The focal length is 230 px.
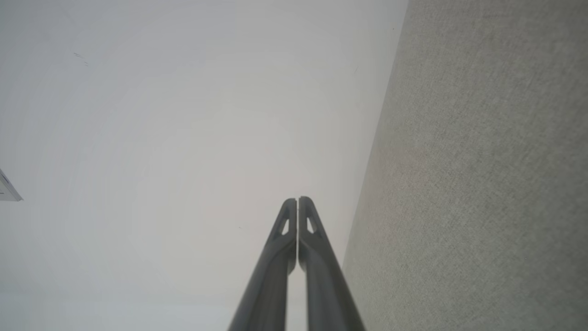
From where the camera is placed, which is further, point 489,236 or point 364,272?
point 364,272

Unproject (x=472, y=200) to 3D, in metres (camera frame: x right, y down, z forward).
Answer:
(0.133, 0.026, 0.163)

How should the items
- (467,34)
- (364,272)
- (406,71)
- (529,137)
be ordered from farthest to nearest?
(364,272), (406,71), (467,34), (529,137)

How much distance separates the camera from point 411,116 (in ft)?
0.833

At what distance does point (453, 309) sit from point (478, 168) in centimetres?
11.8

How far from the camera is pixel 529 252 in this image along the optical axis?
0.123 metres

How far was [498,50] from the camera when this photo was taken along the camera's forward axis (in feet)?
0.473

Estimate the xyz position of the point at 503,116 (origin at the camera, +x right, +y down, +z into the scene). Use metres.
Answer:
(0.136, -0.032, 0.141)

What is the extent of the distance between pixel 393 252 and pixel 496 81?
0.212 meters

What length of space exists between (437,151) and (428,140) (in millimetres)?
19

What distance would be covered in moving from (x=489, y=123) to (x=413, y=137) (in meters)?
0.095

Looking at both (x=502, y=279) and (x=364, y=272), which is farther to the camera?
(x=364, y=272)

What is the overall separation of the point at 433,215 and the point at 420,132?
84 mm

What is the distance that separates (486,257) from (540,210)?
51 millimetres

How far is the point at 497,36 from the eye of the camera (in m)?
0.145

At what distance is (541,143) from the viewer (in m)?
0.118

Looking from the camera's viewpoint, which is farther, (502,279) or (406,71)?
(406,71)

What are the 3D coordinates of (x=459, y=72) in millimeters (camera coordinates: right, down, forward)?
(136, -76, 180)

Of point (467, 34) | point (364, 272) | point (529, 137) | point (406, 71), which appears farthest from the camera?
point (364, 272)

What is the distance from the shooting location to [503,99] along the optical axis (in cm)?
14.1

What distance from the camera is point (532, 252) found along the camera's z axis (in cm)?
12.2

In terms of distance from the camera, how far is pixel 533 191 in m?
0.122

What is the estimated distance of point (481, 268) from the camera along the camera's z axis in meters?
0.155
